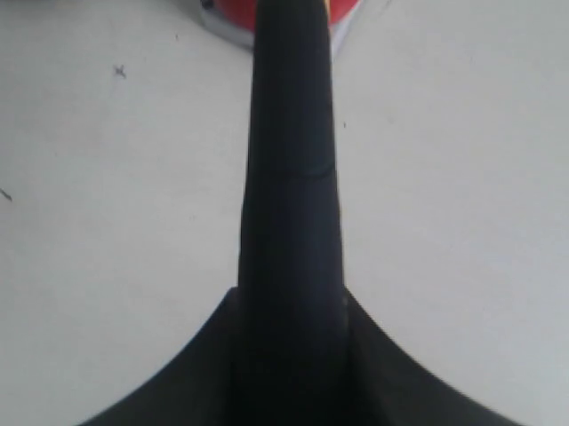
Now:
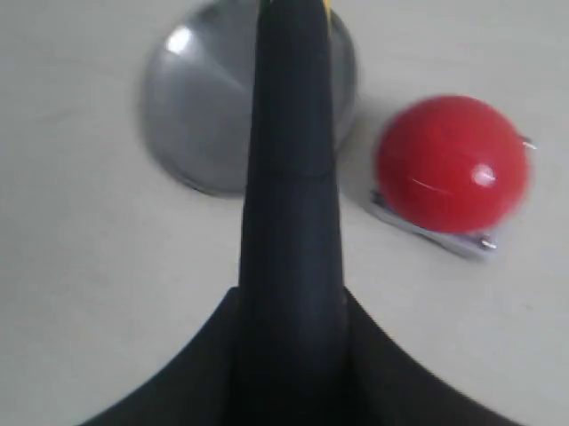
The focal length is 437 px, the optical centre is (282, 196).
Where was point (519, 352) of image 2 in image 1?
[342, 176]
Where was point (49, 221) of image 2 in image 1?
out of view
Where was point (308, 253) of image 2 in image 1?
moved
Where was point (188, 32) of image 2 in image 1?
out of view
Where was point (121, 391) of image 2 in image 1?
out of view
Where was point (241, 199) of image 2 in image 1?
[41, 12]
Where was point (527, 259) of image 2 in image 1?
[359, 86]
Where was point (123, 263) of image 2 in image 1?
out of view
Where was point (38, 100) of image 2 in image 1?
out of view
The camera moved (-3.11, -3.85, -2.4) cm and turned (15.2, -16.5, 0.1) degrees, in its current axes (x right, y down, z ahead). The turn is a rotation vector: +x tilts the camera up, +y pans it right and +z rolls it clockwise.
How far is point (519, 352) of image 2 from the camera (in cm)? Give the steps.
Same point in image 1: (342, 176)
Lens distortion: small
Without the rotation = (342, 176) rotated by (-15.2, 16.5, -0.1) degrees = (484, 298)
Disparity in y = 298 − 352 = -54 px
Pixels from centre = 298 − 196 = 102 px
Depth = (focal length × move down − pixels from centre × move ahead) ÷ disparity = (437 × (-3.85) − 102 × (-2.4)) ÷ (-54) = (-1682.45 − (-244.8)) ÷ (-54) = -1437.65 ÷ (-54) = 26.6 cm
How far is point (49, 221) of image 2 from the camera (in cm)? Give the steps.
Same point in image 1: out of view, so can't triangulate
Depth ≈ 43.8 cm
